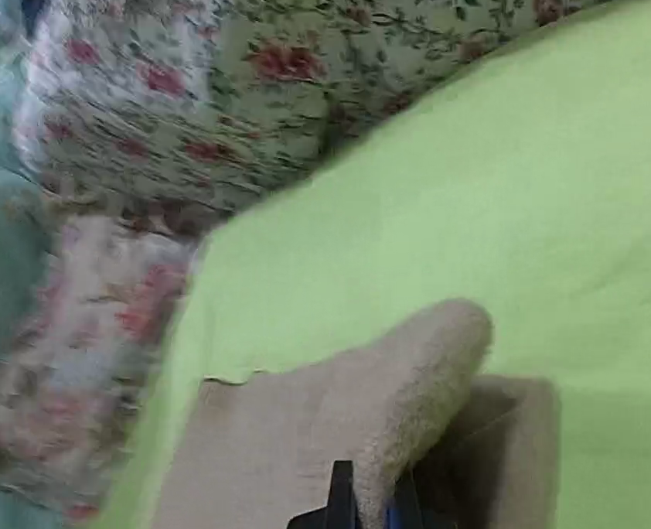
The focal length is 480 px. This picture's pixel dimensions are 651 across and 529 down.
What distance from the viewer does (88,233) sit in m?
0.591

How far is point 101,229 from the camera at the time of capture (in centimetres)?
59.3

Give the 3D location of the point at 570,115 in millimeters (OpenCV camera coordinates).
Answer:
(129, -86, 225)

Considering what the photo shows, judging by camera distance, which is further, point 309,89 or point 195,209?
point 195,209

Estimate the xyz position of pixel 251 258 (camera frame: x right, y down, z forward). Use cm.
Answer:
(-7.0, -0.6, 44.8)

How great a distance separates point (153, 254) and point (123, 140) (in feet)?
0.495

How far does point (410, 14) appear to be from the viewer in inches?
11.92

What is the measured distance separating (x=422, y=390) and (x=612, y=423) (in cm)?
8.0

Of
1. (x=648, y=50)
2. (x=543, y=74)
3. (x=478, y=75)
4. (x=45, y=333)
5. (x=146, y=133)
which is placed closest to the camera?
(x=648, y=50)

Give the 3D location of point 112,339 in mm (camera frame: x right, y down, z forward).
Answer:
(-262, 82, 538)

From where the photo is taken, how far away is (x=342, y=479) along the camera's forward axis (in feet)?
0.332

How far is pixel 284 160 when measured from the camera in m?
0.451

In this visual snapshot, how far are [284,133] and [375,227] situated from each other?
0.513 ft

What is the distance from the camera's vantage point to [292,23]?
330 millimetres

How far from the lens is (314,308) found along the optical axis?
1.065ft

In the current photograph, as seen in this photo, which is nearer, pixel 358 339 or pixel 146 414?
pixel 358 339

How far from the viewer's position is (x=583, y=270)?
18.1cm

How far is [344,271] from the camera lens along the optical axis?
1.044 ft

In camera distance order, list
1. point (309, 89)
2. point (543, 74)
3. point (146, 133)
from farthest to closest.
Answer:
point (146, 133) > point (309, 89) > point (543, 74)

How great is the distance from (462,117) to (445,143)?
0.023m

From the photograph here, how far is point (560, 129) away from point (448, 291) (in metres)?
0.109

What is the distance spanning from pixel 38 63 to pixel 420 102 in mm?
461

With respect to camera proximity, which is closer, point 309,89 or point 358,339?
point 358,339
